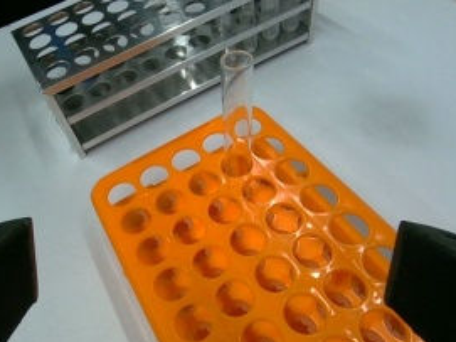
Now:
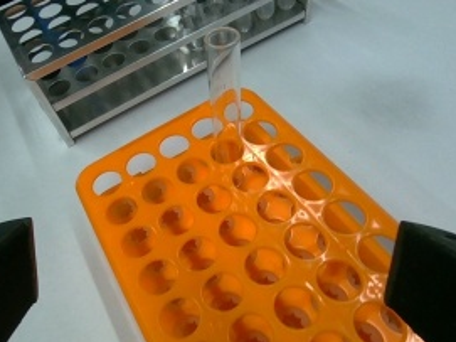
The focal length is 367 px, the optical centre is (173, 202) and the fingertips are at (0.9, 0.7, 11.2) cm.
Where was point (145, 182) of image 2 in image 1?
[159, 194]
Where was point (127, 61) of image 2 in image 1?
[138, 78]
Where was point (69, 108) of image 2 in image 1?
[82, 122]
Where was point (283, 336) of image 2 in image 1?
[292, 340]
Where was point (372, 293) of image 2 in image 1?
[376, 300]
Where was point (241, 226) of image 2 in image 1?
[249, 237]
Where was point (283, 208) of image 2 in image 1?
[289, 219]
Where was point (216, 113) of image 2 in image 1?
[228, 129]
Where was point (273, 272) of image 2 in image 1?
[281, 281]
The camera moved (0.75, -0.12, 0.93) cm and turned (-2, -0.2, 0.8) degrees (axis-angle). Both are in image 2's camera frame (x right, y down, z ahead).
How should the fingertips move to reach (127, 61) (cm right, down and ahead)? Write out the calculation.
In image 1: (138, 78)
Lens distortion: small, but the point shifts too little to triangulate reliably
Estimated depth: about 27.8 cm
Right of the camera = (x - centre x) * depth / focal length = (127 - 173) * 27.8 / 367 = -3.5 cm
Down from the camera = (y - centre y) * depth / focal length = (61 - 202) * 27.8 / 367 = -10.7 cm
Offset = (right, down, depth) - fingertips = (-3.5, -10.7, 27.8) - (0.9, 0.7, 11.2) = (-4.4, -11.4, 16.6) cm
Between the fingers? no
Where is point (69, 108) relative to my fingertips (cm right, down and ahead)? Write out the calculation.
In image 1: (82, 122)
Lens distortion: small
Corrected for the turn = (82, 122) rotated by (2, 0.2, -0.8) degrees = (81, 110)
Parallax in x = 81 - 69 = 12 px
Pixels from centre = 81 - 173 = -92 px
Depth = (focal length * move right - pixels from centre * move ahead) / parallax = (367 * 0.75 - (-92) * 0.93) / 12 = (275.25 - (-85.56)) / 12 = 360.81 / 12 = 30.1 cm
Right of the camera = (x - centre x) * depth / focal length = (69 - 173) * 30.1 / 367 = -8.5 cm
Down from the camera = (y - centre y) * depth / focal length = (108 - 202) * 30.1 / 367 = -7.7 cm
Offset = (right, down, depth) - fingertips = (-8.5, -7.7, 30.1) - (0.9, 0.7, 11.2) = (-9.4, -8.4, 18.9) cm
Between the fingers? no
